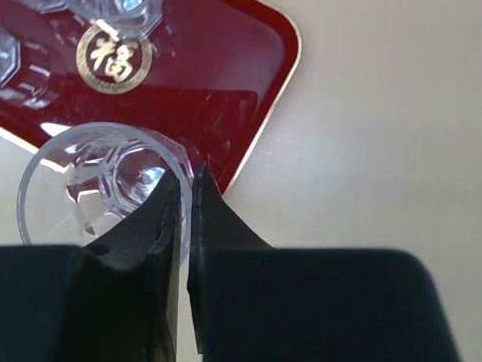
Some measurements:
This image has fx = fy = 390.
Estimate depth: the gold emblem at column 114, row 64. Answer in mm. 284
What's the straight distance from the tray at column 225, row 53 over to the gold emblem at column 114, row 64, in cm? 8.0
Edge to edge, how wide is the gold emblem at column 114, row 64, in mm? 55
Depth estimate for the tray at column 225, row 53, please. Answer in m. 0.283
